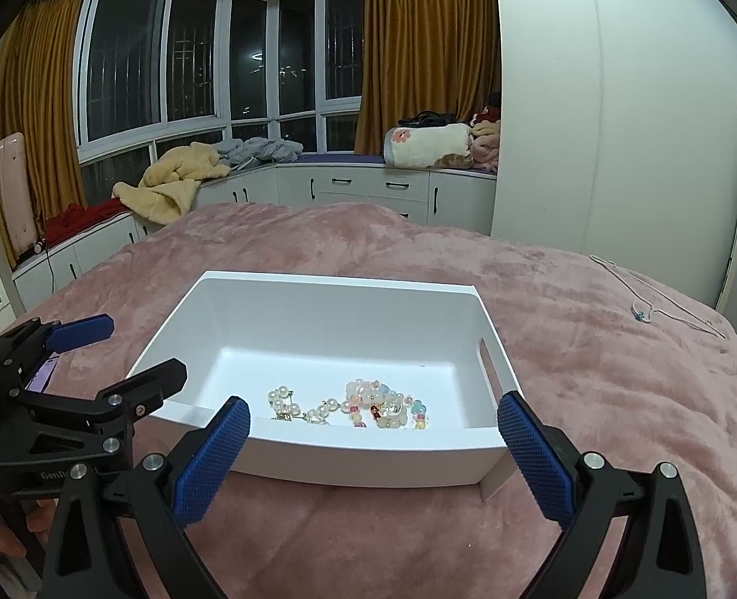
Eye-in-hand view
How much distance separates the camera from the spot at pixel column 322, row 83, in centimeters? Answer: about 201.3 cm
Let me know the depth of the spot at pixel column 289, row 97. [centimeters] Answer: about 225.8 cm
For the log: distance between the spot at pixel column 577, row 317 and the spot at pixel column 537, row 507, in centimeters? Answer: about 30.4 cm
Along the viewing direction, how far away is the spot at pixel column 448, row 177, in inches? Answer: about 55.5 in
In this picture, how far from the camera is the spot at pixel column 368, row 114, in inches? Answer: about 74.3 in
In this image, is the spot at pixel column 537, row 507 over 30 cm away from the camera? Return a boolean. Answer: false
